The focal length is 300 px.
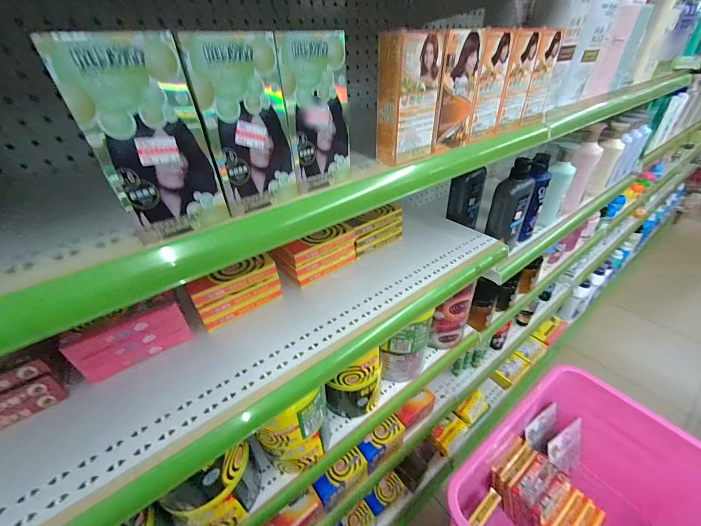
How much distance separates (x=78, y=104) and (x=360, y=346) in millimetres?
394

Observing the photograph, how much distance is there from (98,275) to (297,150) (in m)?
0.173

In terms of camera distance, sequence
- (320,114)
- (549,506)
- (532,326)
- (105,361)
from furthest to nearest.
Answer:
(532,326) → (549,506) → (105,361) → (320,114)

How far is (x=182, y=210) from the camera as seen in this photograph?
8.86 inches

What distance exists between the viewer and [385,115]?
0.320m

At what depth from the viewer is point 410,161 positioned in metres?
0.350

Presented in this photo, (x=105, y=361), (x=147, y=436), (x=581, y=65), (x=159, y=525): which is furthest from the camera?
(x=581, y=65)

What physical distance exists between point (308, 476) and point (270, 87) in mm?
614

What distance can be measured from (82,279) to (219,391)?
249mm

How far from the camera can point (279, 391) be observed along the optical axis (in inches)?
15.23

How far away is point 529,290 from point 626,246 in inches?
74.27

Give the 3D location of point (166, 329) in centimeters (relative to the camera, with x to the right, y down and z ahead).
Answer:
(-26.2, 9.5, 42.8)

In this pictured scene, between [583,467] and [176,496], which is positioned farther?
[583,467]

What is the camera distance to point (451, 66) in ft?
1.072

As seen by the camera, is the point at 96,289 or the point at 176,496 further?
the point at 176,496

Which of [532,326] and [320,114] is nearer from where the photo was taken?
[320,114]

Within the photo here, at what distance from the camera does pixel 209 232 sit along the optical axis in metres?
0.240

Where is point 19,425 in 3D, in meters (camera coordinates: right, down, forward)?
(-0.396, 0.195, 0.360)

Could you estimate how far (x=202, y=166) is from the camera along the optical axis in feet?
0.723

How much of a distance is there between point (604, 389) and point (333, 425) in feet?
2.443

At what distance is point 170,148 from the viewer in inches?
8.07

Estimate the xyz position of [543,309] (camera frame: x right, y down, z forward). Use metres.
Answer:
(0.846, 0.205, 1.315)

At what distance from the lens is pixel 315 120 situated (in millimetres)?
264
